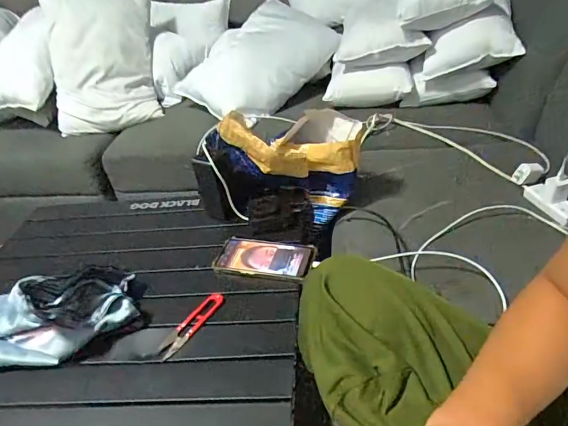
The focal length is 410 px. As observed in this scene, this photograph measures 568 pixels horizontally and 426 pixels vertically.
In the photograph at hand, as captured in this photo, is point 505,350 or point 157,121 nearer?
point 505,350

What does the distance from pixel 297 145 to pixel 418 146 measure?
15.93 inches

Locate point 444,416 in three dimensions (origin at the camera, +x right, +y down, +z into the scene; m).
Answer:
(0.110, 0.139, 0.273)

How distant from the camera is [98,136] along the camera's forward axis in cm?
134.2

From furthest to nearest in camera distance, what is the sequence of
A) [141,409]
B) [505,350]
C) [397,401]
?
1. [141,409]
2. [397,401]
3. [505,350]

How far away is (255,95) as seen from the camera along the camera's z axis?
1411 millimetres

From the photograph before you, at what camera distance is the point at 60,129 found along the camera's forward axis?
1.354m

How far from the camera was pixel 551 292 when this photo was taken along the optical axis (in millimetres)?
343

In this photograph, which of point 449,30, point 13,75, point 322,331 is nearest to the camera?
point 322,331

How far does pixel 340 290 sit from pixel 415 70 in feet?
3.021

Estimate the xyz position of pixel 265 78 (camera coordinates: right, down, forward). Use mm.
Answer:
(-61, -448, 1359)

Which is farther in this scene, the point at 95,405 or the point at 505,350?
the point at 95,405

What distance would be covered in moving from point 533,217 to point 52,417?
834 mm

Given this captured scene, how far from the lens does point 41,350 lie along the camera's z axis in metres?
0.569

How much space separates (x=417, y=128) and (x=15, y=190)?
1335mm

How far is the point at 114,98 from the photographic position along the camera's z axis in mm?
1366

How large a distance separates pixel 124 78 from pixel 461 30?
3.473ft

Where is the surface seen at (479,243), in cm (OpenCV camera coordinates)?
(36.1, 5.5, 73.4)

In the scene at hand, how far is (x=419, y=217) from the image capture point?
793mm

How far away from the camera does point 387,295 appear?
18.35 inches

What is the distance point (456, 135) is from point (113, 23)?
43.13 inches

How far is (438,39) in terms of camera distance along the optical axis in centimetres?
111.1
